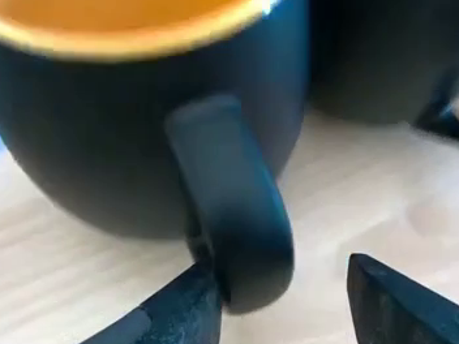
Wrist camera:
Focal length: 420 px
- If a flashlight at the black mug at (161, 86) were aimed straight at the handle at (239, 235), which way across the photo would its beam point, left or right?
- right
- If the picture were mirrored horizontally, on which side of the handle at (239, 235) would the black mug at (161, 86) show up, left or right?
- right
